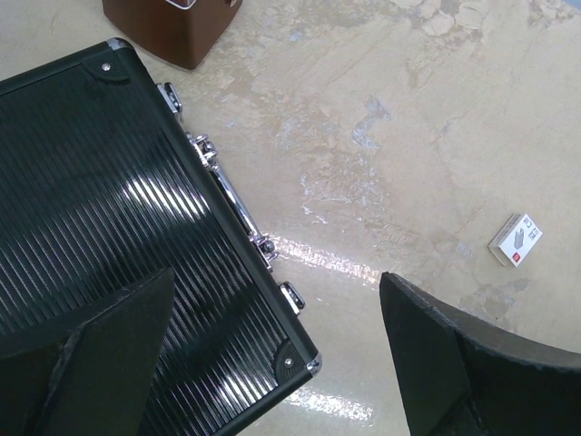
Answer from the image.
Euclidean distance to the black case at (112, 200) from fingertips = 158 mm
